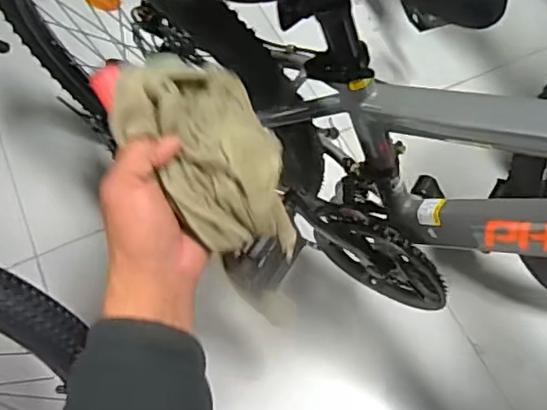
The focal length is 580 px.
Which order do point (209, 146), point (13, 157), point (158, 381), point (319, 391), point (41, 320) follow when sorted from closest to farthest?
point (158, 381), point (209, 146), point (41, 320), point (319, 391), point (13, 157)

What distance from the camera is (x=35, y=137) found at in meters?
1.07

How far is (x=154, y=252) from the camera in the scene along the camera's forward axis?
393 mm

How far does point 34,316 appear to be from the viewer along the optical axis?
53.8cm

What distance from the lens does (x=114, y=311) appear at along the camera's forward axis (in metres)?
0.39

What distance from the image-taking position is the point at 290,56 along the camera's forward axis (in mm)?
619

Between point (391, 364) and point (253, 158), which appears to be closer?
point (253, 158)

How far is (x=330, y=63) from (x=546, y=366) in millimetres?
705

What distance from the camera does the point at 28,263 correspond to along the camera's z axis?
1003 mm

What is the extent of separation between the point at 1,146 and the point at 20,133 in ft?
0.33

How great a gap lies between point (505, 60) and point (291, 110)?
78.5 centimetres

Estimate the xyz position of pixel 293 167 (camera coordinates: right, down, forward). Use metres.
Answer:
(0.024, -0.046, 0.704)

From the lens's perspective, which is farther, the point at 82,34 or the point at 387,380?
the point at 387,380

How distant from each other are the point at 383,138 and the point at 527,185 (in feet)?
0.89

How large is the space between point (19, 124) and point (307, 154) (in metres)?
0.63

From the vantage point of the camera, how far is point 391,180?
62.2 centimetres

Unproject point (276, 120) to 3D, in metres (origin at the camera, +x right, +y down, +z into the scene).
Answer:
(0.003, -0.087, 0.597)

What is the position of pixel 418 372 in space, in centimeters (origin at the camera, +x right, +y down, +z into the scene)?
(22.5, 26.0, 88.8)

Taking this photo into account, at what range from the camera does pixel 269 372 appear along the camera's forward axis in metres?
0.90

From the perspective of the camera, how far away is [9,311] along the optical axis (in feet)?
1.72

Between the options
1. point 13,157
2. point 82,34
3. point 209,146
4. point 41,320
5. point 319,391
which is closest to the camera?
point 209,146

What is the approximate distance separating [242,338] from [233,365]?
1.68 inches

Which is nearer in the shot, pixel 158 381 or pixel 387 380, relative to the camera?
pixel 158 381
